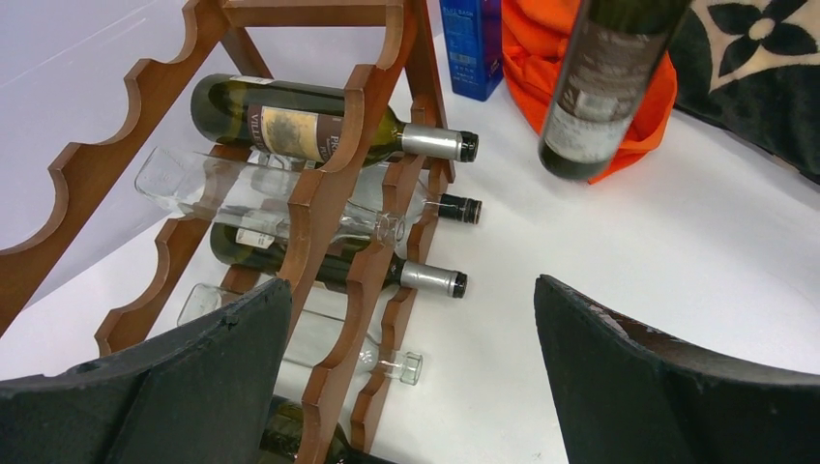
The wine rack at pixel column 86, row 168 on the left side of the tool? (yes/no)

yes

Give the distance from the end effector fingertips to the dark wine bottle at pixel column 257, row 255. Use centimeters. Round it. Spell it out.

thirty-six centimetres

What distance is the wine rack from the camera at? Use centimeters. Round it. Spell it out.

thirty-one centimetres

